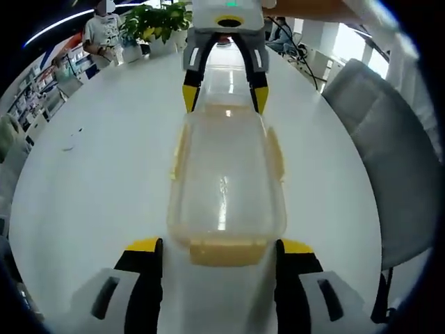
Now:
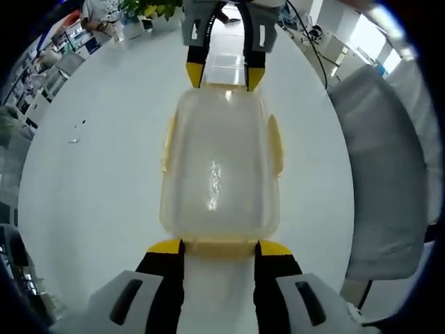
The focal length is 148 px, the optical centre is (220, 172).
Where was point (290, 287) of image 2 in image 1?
on the gripper
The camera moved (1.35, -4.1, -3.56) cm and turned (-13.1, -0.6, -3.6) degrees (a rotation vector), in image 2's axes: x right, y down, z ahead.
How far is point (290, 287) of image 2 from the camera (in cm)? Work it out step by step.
Match in image 1: it moves with the camera, so can't triangulate
Depth ≈ 4.7 cm
